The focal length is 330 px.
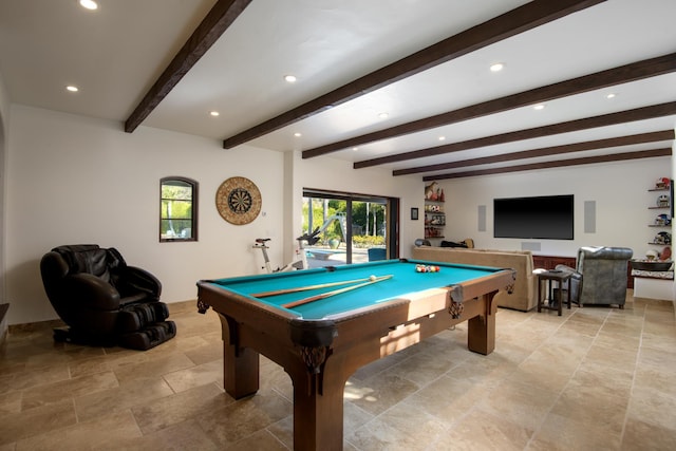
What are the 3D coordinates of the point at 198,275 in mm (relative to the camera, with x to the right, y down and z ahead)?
(-2226, 790, 5211)

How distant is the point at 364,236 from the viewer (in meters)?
8.05

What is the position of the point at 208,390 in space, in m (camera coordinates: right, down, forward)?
(-1.01, 1.28, 2.55)

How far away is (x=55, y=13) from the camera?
86.0 inches

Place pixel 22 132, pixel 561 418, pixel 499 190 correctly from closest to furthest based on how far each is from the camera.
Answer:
pixel 561 418 < pixel 22 132 < pixel 499 190

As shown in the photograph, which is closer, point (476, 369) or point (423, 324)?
point (423, 324)

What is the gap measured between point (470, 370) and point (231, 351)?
80.9 inches

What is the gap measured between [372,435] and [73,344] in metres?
3.40

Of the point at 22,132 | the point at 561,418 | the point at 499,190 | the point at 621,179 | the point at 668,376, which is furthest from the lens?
the point at 499,190

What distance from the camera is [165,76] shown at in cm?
292

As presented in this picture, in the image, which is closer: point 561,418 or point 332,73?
point 561,418

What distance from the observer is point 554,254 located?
7.71 metres

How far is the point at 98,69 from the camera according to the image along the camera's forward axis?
2.97 meters

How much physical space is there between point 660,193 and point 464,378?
6.82 m

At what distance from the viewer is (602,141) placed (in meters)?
5.36

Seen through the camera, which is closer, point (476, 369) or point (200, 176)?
point (476, 369)

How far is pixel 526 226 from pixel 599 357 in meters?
5.55

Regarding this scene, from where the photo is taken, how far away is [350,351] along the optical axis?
1.79 meters

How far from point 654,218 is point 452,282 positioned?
6537mm

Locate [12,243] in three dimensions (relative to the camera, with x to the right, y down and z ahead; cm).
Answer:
(-381, 21, 383)

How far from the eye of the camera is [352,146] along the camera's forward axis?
5328mm

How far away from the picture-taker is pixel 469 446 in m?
1.90

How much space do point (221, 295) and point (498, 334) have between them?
325 cm
